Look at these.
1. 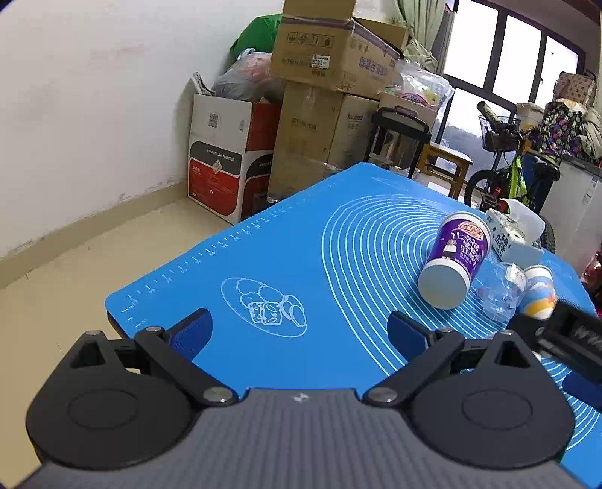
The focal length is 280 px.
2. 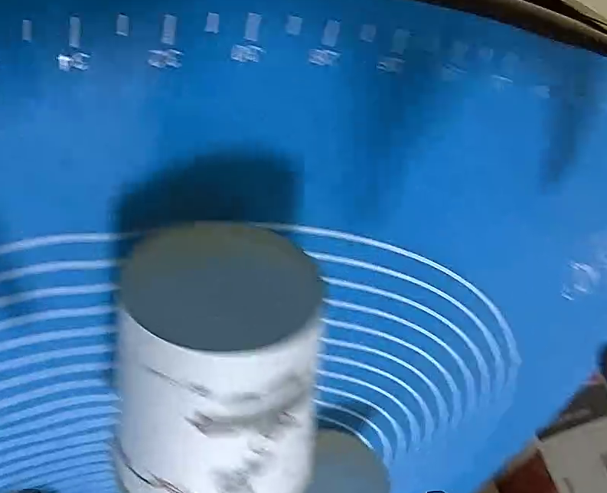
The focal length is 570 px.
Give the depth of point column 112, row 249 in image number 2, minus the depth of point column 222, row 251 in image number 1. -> -5.1 in
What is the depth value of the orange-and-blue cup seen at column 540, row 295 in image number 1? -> 9.4 in
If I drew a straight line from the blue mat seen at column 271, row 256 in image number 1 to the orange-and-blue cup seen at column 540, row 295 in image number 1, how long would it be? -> 12.5 in
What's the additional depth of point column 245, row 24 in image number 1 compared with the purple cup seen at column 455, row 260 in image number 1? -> 28.1 in
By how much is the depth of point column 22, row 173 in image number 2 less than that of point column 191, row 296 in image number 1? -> 3.9 in
